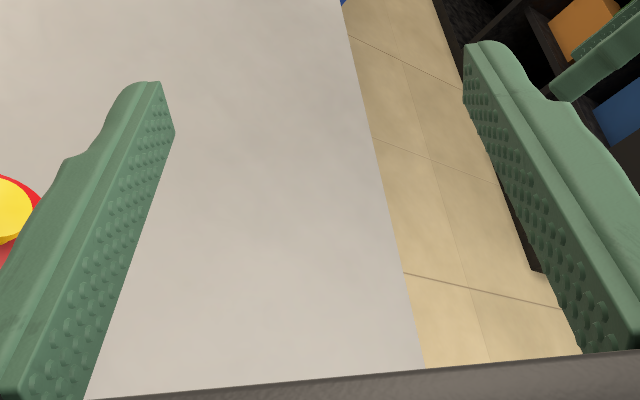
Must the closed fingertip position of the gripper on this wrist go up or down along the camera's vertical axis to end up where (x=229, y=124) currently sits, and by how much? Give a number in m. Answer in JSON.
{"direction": "up", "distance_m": 0.028}

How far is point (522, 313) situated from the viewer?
231.5cm

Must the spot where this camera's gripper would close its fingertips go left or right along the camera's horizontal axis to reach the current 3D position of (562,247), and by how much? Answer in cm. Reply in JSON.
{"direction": "right", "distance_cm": 4.2}

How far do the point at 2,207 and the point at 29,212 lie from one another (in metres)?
0.011

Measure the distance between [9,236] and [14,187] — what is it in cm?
2.3

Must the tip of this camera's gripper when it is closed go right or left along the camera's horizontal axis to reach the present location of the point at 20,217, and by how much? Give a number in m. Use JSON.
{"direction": "left", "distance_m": 0.120}

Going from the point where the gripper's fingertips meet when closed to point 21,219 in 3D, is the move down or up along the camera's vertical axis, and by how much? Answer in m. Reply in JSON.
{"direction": "down", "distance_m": 0.038}

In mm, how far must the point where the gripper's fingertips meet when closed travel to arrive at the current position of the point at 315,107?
383

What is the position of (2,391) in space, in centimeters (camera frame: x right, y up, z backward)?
(-4.3, -2.6, -8.2)

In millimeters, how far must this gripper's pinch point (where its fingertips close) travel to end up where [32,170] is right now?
243

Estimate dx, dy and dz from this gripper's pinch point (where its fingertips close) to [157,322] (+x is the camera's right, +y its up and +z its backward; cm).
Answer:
(-9.0, -9.9, -17.4)

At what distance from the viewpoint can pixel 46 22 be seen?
411 mm

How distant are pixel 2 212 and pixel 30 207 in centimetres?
1.2

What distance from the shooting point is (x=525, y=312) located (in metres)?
2.331

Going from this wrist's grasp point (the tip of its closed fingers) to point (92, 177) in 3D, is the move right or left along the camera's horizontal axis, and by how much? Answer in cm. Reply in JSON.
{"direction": "left", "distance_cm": 4.5}

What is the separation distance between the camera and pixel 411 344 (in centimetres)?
45.2

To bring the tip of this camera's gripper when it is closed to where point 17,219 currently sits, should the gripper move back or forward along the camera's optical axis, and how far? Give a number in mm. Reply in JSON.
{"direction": "forward", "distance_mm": 78}

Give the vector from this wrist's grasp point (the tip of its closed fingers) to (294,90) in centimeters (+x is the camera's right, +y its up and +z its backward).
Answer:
(-2.1, 6.8, -37.4)

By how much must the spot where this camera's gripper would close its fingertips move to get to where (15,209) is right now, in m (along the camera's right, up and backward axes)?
(-0.122, -0.034, -0.079)

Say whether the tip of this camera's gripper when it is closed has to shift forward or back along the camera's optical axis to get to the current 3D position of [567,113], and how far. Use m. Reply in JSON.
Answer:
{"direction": "back", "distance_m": 0.043}
